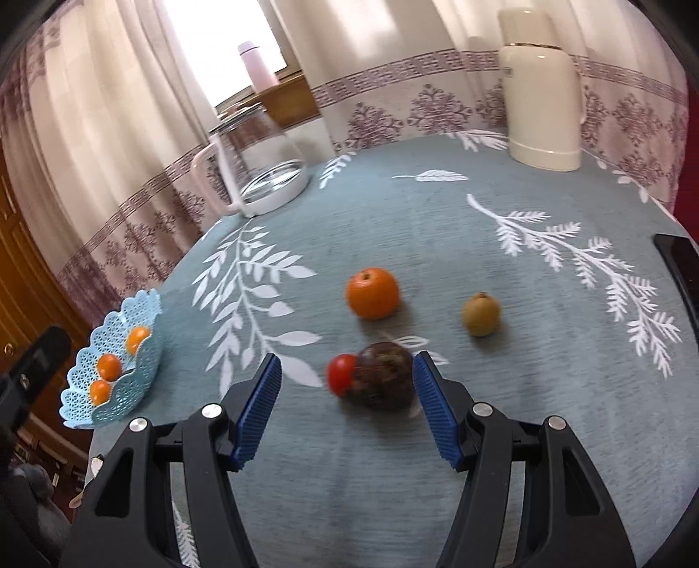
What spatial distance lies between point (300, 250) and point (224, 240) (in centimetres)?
20.0

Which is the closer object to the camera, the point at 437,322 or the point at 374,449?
the point at 374,449

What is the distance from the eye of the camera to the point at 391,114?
0.499 metres

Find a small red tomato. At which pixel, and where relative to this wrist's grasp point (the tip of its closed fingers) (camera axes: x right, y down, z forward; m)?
[342, 372], offset (-0.004, 0.013, 0.026)

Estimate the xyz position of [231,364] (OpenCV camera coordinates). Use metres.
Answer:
(-0.105, 0.069, 0.220)

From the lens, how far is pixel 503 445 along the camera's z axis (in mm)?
56

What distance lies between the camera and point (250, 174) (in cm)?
44.8

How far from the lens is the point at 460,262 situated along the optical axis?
0.704 ft

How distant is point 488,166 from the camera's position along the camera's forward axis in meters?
0.317

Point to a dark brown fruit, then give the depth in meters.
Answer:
[385, 380], 0.136 meters

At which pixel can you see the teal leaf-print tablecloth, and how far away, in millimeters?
(437,227), 255 millimeters

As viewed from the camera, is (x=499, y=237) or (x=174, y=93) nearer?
(x=499, y=237)

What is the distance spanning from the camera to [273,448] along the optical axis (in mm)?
151

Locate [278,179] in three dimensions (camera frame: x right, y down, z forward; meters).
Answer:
(-0.130, -0.205, 0.467)

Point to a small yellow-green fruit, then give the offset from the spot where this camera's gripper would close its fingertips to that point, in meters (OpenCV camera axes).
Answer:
(482, 313), offset (0.083, -0.020, 0.024)

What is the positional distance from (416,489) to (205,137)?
0.788 m

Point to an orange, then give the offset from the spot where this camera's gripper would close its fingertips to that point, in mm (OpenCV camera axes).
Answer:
(372, 292), offset (17, -34, 61)

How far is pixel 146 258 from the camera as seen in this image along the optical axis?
869 mm

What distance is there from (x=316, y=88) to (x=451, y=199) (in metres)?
0.391

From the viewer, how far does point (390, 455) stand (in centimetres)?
12.9

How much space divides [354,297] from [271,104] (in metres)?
0.595

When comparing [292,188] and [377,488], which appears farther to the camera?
[292,188]

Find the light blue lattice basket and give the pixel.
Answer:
[83,406]
